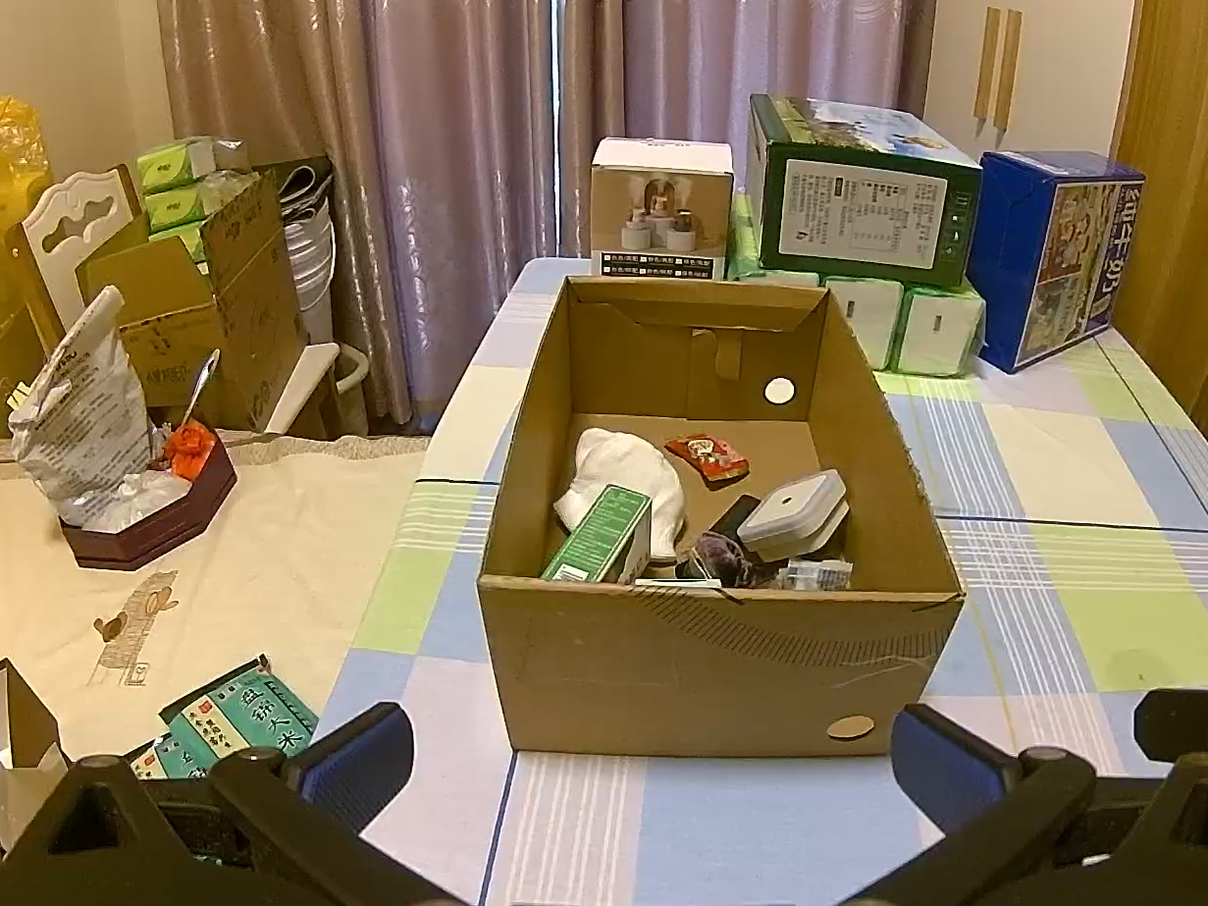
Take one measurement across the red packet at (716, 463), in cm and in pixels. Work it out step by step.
Actual size ≈ 5.6 cm
Opposite edges: (687, 436), (737, 482)
Apparent size = √((737 − 687)² + (482 − 436)²) = 68 px
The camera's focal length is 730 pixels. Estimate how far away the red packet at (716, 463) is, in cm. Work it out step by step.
Distance = focal length × actual size / apparent size = 730 × 5.6 / 68 = 60.1 cm
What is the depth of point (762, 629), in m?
0.311
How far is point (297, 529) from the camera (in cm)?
91.0
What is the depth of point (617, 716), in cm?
35.7
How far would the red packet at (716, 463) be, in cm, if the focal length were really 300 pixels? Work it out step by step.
Distance = focal length × actual size / apparent size = 300 × 5.6 / 68 = 24.7 cm
